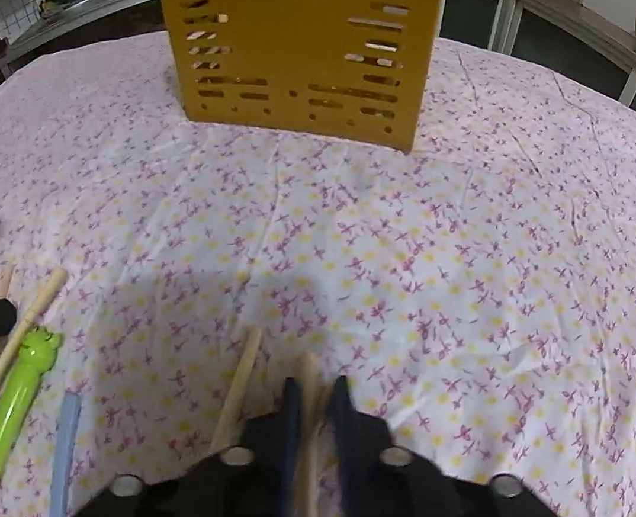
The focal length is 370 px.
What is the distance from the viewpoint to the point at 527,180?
0.196 meters

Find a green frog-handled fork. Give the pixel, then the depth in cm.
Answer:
[11, 413], 10.4 cm

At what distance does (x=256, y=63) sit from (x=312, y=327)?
5.89 inches

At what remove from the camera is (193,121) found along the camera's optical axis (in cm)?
22.9

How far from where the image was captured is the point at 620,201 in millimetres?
193

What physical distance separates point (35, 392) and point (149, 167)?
0.462 ft

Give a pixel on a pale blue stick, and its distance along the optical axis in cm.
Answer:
[64,453], 10.3 cm

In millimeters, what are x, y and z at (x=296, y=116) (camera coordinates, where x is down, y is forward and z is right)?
(-86, 210, -13)

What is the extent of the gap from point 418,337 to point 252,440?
8.0 centimetres

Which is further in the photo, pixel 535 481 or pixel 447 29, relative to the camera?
pixel 447 29

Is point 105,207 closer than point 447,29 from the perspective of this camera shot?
Yes

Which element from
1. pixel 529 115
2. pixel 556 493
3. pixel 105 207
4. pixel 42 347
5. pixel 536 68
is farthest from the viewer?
pixel 536 68

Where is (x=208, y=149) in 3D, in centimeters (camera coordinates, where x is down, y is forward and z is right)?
(-6.6, 20.5, -6.5)

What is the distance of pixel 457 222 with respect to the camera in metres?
0.173

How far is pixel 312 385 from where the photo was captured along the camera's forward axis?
125mm

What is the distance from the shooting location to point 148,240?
0.165m

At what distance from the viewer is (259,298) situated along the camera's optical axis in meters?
0.148

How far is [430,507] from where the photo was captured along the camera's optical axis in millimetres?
57

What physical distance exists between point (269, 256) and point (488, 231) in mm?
109

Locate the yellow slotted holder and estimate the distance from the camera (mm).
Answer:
(301,38), 167 mm
